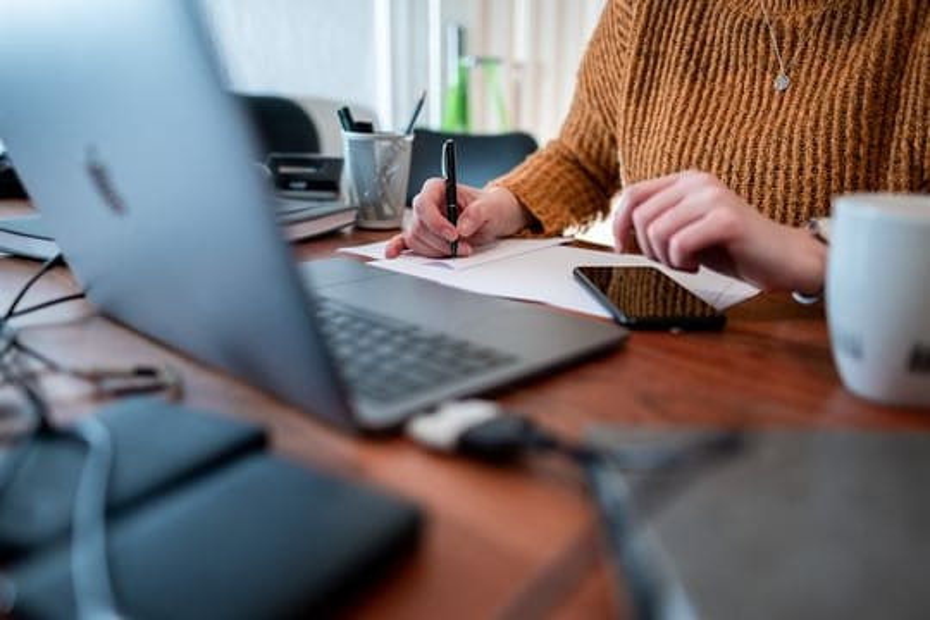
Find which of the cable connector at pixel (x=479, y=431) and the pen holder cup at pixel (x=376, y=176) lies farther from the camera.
the pen holder cup

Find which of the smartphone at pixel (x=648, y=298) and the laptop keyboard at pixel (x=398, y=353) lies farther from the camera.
the smartphone

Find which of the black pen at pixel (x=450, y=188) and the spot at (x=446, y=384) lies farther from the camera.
the black pen at pixel (x=450, y=188)

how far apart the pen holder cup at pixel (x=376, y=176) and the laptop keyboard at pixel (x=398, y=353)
~54.3 cm

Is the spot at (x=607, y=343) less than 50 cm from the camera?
no

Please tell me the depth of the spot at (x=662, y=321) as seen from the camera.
~87.1 cm

